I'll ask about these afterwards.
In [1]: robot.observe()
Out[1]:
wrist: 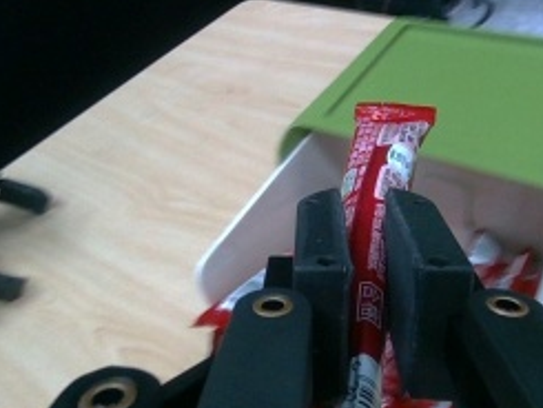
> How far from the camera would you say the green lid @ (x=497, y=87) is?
23.9 centimeters.
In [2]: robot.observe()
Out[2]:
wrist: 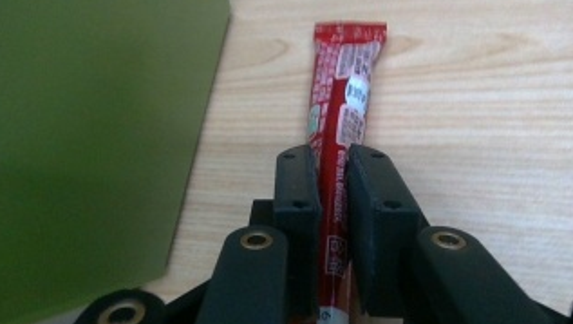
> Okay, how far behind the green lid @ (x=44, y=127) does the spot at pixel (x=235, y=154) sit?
6.3 centimeters.
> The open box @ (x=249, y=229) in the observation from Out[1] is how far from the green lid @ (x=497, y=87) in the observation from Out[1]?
14.6 centimeters.
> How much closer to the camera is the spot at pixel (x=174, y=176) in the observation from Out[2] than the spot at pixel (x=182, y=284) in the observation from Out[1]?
23.5 centimeters.
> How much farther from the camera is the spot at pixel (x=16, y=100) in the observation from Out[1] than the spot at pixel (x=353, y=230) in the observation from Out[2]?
100.1 centimeters.
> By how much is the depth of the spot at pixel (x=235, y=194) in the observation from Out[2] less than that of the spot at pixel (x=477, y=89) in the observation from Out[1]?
11.3 centimeters.
